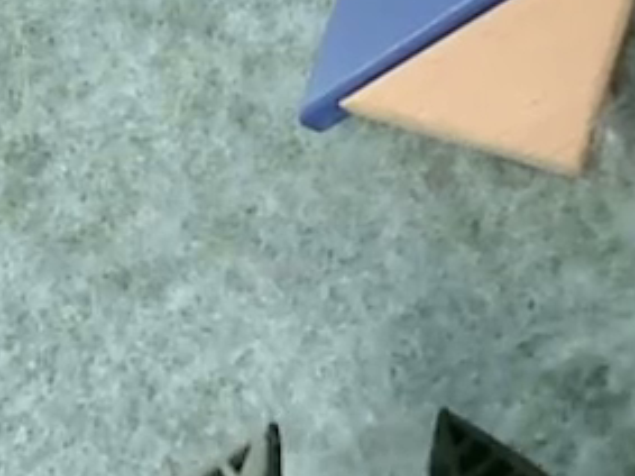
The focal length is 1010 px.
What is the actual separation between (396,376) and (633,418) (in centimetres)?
3.4

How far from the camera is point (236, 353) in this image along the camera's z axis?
158 millimetres

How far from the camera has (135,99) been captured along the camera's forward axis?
0.17 metres

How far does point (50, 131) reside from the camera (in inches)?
7.15

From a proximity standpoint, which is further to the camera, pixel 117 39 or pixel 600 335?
pixel 117 39

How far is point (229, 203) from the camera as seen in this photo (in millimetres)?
162

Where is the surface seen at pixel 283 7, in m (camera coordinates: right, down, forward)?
(-0.005, -0.036, 0.162)

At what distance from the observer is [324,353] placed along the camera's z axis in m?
0.15

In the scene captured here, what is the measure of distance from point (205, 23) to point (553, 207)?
0.218 ft

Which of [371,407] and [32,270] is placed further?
[32,270]

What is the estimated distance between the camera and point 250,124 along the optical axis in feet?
0.53

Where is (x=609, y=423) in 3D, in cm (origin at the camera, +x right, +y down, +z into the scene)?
(3.9, 2.4, 13.1)

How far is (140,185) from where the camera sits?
0.561 feet

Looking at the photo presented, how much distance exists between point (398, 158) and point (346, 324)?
26 millimetres

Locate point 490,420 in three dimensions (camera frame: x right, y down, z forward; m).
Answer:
(0.024, 0.025, 0.138)

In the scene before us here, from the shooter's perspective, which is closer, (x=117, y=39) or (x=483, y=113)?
(x=483, y=113)

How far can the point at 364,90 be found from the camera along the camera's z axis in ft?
0.47

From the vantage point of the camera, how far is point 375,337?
0.15m

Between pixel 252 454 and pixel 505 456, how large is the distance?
30 millimetres

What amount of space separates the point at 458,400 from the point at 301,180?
4.2cm
